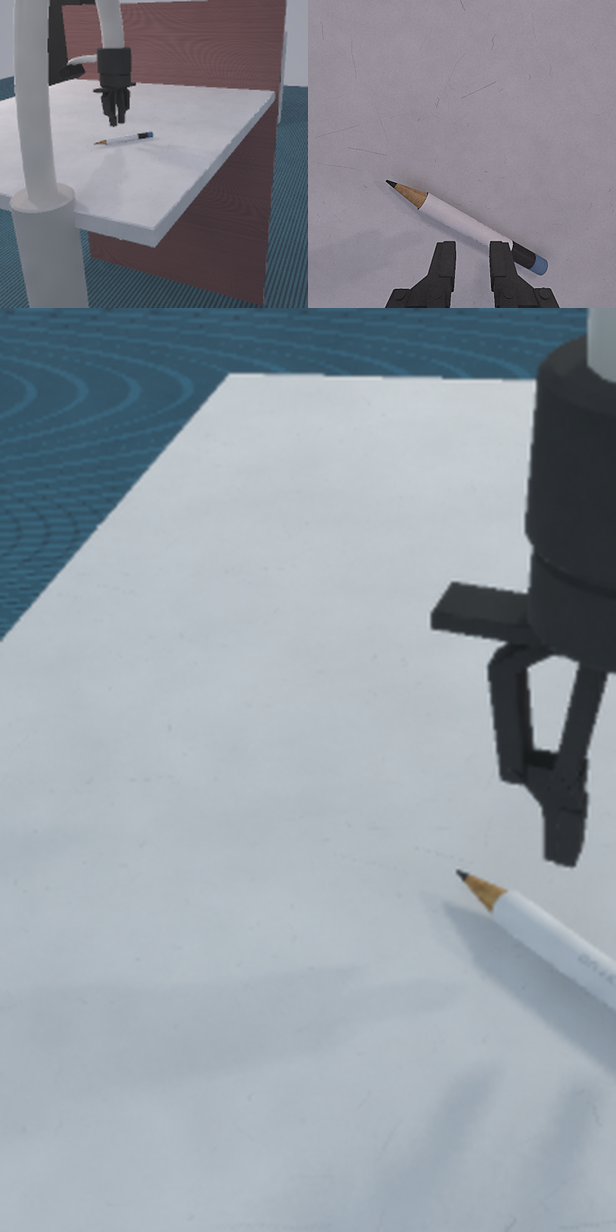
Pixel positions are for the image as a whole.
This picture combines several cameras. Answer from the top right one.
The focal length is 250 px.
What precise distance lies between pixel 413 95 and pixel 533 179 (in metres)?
0.083

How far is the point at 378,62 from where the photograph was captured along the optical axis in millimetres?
121

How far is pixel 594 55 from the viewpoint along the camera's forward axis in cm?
10.8

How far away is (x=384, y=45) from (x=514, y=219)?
4.99 inches

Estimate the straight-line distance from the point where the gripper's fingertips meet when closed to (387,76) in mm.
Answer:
98

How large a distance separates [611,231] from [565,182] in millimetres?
56

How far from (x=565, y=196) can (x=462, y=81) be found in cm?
9.3

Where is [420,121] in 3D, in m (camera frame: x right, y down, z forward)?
(-0.022, -0.017, 0.135)

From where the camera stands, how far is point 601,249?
0.559ft

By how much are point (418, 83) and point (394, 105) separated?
0.060ft

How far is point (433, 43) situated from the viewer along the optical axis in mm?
114

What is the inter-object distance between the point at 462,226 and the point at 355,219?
0.257 feet

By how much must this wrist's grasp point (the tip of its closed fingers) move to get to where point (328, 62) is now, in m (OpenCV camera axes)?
(-0.070, -0.095, -0.007)

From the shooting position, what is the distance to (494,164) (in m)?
0.143

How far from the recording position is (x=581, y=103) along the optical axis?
120mm

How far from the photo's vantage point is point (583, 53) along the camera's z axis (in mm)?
109

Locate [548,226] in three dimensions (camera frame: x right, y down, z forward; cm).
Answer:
(5.9, 4.9, 16.4)

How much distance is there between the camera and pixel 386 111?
0.438 ft

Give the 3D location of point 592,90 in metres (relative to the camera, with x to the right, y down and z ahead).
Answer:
(0.063, -0.031, 0.116)

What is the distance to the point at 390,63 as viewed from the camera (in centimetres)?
12.1
